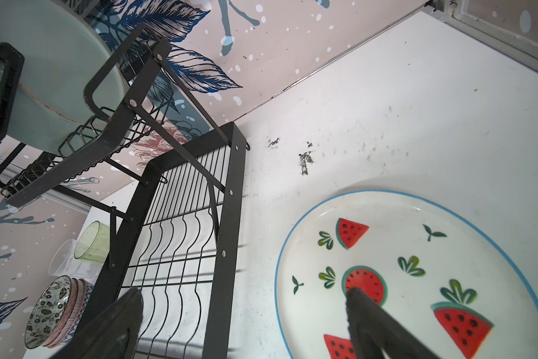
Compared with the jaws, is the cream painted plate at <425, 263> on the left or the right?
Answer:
Pretty sure it's right.
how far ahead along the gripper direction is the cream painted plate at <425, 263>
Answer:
Roughly 7.8 centimetres.
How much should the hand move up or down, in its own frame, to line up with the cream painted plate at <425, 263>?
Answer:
Move the gripper 6.8 centimetres down.
